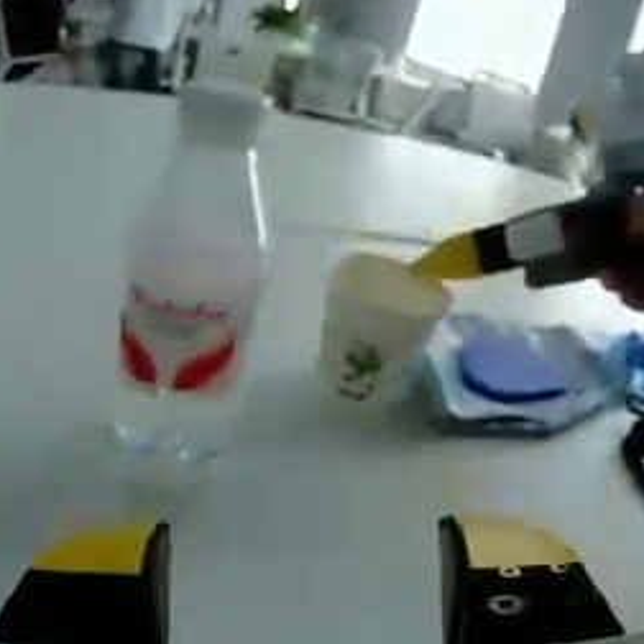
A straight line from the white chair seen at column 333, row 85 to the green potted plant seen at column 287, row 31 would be 498 mm long.
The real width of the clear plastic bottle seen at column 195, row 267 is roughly 49 mm.
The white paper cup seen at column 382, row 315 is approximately 58 mm in width.
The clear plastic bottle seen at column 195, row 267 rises 171 mm from the tabletop.
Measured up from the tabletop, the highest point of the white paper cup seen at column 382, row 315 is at 80 mm.
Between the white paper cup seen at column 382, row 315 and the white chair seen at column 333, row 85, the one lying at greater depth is the white chair.
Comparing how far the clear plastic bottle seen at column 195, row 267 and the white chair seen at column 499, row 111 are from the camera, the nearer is the clear plastic bottle.
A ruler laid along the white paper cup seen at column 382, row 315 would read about 84 mm.
